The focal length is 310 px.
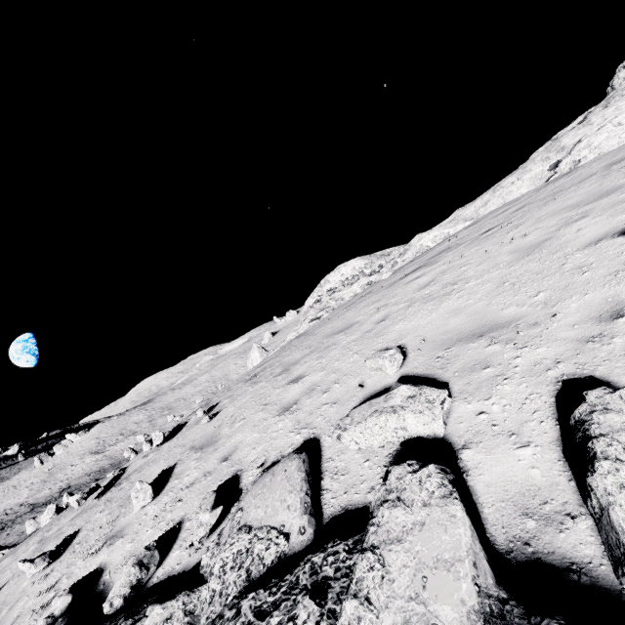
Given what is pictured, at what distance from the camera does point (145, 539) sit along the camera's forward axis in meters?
4.82

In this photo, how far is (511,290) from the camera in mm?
4832

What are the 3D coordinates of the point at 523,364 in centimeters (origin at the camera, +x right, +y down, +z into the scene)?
(226, 56, 335)

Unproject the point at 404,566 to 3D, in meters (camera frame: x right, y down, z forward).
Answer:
(0.56, 1.55, 1.90)

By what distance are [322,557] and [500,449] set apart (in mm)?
1725

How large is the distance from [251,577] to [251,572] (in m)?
0.04

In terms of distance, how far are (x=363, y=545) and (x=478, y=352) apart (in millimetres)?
2773

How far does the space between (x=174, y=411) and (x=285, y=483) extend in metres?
65.1

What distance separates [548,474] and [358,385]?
2.90 meters

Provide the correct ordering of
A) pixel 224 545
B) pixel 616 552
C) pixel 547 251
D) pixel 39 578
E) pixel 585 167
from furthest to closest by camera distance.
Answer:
pixel 585 167, pixel 39 578, pixel 547 251, pixel 224 545, pixel 616 552

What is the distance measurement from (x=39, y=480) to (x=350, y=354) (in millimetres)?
77953

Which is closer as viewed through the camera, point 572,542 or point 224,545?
point 572,542

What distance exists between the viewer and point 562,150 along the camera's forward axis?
10.8 metres

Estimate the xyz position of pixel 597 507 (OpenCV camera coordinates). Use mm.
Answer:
(1728, 1182, 1896)

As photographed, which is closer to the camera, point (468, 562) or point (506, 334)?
point (468, 562)

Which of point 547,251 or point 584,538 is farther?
point 547,251

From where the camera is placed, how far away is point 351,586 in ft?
6.33

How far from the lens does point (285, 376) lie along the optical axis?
755 centimetres

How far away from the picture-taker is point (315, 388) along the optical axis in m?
5.91

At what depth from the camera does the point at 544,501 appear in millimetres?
2197

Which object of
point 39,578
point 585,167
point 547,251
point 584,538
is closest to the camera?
point 584,538

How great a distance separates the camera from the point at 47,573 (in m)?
5.78

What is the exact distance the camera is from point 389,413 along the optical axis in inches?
131
